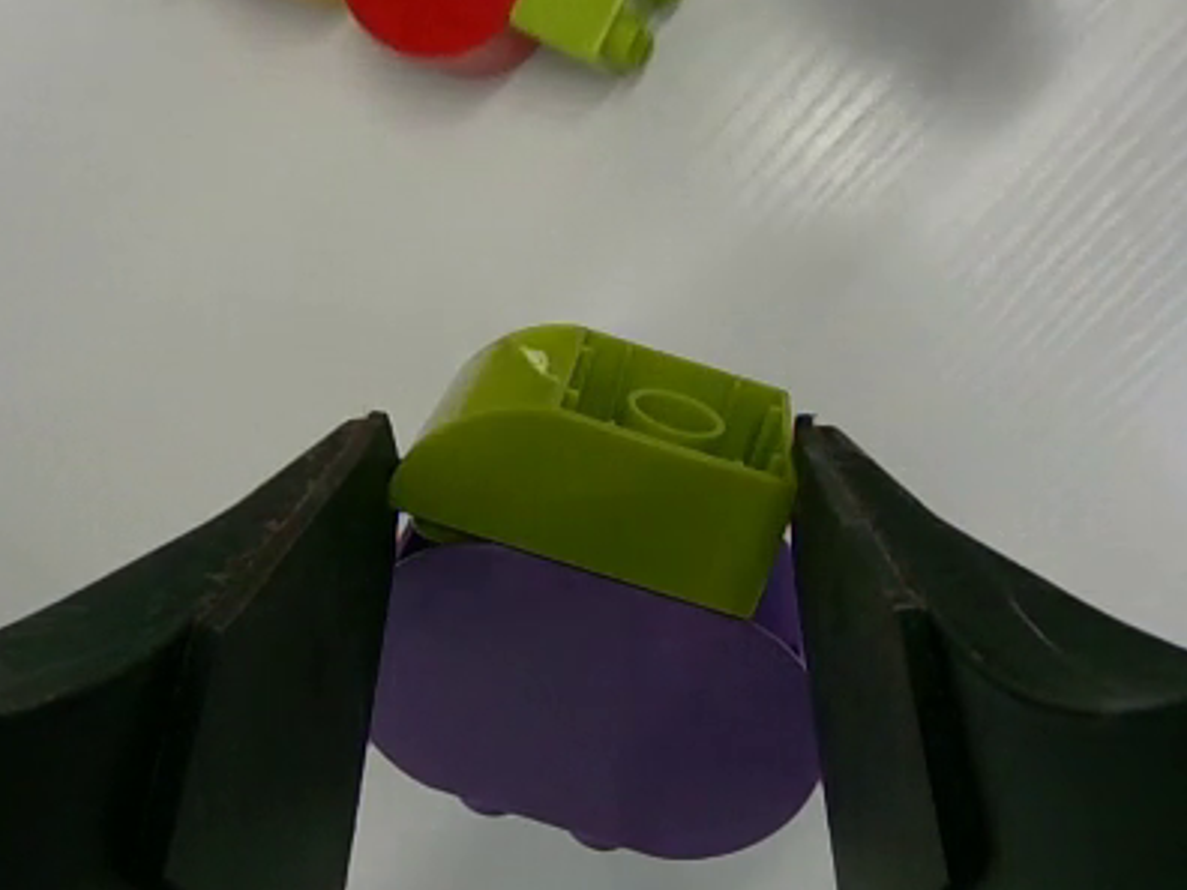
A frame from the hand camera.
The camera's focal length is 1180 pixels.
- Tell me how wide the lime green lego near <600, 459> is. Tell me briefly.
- Something like 43 mm.
